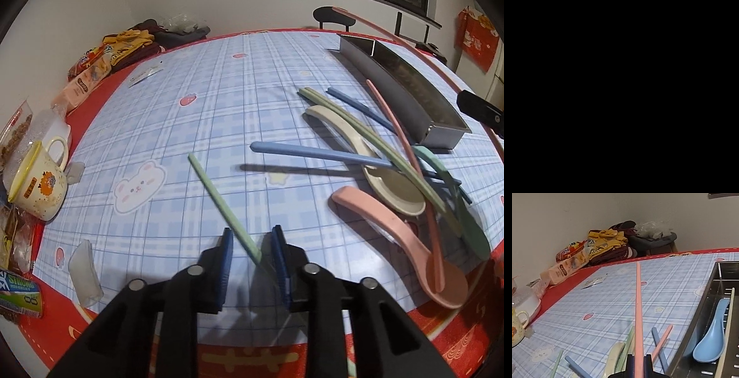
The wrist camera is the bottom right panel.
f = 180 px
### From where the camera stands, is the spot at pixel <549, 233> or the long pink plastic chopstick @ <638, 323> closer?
The long pink plastic chopstick @ <638, 323>.

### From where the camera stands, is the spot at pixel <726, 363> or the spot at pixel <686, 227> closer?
The spot at pixel <726, 363>.

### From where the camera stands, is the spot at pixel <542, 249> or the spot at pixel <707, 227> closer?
The spot at pixel <542, 249>.

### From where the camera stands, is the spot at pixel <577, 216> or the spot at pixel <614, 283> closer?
The spot at pixel <614, 283>.

